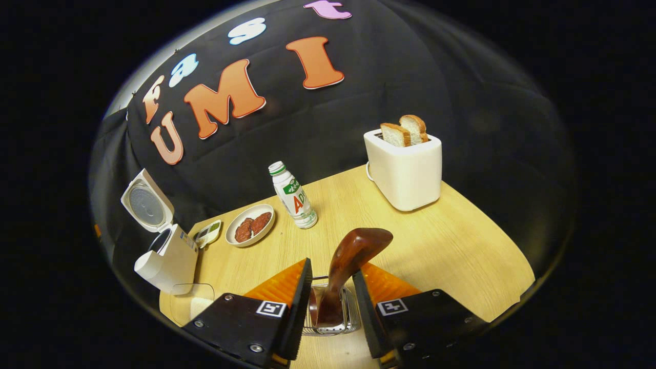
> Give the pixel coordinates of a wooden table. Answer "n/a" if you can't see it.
(451, 246)
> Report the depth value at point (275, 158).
Approximately 64.0 centimeters
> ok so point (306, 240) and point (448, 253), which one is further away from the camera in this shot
Point (306, 240)
